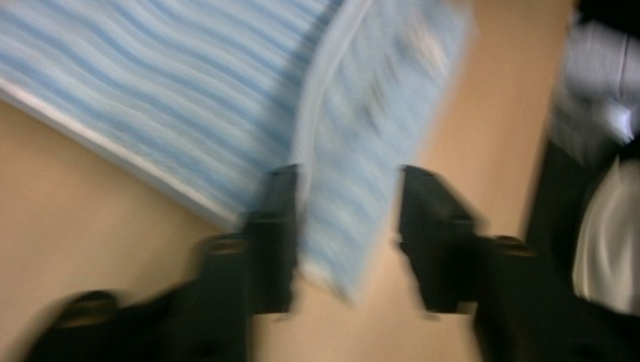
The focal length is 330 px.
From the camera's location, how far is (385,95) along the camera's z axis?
23.5 centimetres

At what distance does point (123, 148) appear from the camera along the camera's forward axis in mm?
184

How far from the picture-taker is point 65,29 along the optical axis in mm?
200

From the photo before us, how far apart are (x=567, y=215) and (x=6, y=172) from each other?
0.355 metres

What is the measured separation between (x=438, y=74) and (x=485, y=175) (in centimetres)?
8.5

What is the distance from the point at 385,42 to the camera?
247 millimetres

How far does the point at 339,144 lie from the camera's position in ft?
0.705

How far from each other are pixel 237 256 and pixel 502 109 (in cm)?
25.9

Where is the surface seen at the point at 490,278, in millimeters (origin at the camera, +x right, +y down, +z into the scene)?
(33, 19, 63)

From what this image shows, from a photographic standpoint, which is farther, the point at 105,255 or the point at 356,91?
the point at 356,91

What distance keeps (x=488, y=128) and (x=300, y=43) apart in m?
0.153

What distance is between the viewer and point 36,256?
160 millimetres

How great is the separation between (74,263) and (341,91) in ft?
0.591

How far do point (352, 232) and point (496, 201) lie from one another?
0.109 metres

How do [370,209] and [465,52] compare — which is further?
[465,52]

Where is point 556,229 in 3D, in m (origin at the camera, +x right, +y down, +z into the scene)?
(0.173, 0.035, 0.242)

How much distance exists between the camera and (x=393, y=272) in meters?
0.196

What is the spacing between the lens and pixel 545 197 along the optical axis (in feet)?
0.813

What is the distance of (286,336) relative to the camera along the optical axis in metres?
0.172

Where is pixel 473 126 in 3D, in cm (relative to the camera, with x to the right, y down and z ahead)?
(11.4, -4.0, 24.7)

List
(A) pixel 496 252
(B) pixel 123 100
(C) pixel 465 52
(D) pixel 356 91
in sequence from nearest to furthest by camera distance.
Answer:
(A) pixel 496 252 < (B) pixel 123 100 < (D) pixel 356 91 < (C) pixel 465 52

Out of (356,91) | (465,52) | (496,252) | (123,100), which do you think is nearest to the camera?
(496,252)

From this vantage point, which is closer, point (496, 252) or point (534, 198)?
point (496, 252)
